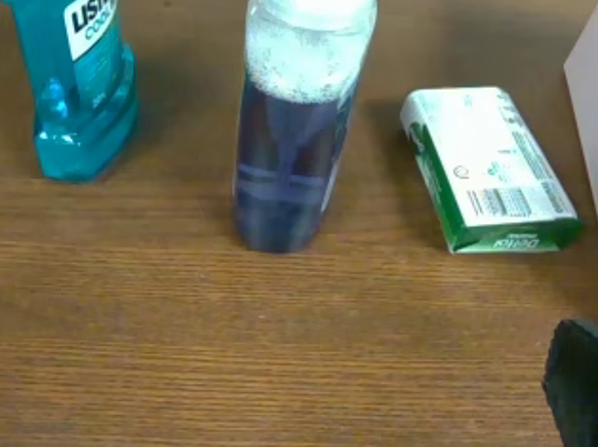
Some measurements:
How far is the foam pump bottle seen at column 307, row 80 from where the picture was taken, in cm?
20.3 cm
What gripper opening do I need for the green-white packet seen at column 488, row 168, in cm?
5.5 cm
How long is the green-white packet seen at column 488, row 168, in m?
0.087 m
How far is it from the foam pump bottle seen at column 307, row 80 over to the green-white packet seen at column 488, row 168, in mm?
119 mm
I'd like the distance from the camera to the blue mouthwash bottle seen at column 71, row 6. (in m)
0.231 m
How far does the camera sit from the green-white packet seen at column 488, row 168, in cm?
27.8 cm
